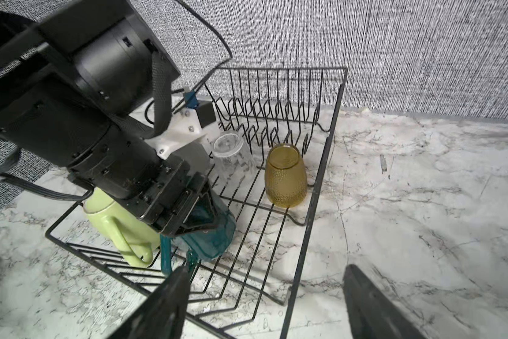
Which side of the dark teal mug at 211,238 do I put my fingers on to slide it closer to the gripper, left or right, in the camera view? Left
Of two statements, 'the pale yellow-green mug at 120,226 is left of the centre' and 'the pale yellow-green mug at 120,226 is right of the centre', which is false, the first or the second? The second
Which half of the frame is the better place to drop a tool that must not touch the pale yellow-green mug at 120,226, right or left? Right
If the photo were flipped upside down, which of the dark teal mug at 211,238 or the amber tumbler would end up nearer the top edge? The dark teal mug
